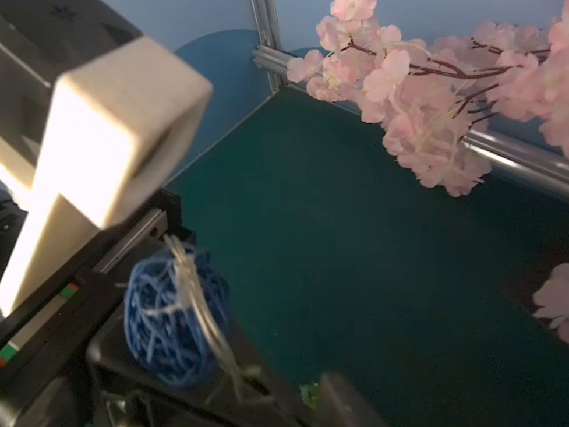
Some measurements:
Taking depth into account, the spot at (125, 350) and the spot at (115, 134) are 7 cm apart.
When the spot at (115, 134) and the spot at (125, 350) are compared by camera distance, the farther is the spot at (125, 350).
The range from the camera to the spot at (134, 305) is 11 cm.
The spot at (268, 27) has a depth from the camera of 89 cm.
